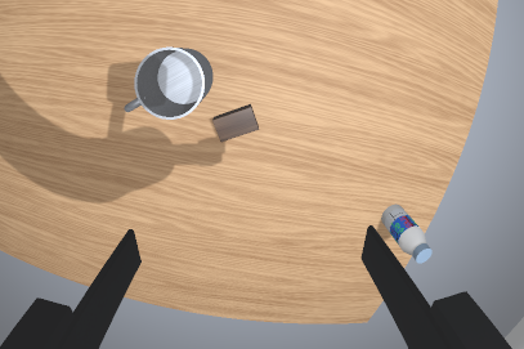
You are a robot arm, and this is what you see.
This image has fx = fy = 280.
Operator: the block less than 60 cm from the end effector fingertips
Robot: yes
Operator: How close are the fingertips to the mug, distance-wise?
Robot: about 31.0 cm
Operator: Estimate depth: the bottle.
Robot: about 37.9 cm
